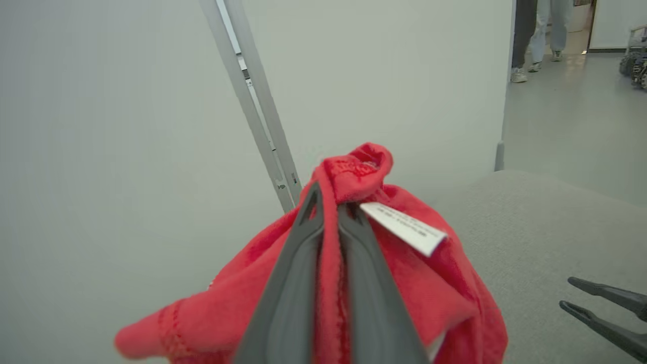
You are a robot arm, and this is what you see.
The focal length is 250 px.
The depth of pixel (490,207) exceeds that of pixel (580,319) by 25.8 centimeters.
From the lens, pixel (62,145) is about 47.0 centimeters away.
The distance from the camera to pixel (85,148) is 49.3 centimeters.
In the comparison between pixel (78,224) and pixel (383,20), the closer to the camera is pixel (78,224).
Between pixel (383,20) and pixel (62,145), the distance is 81.4 centimeters.
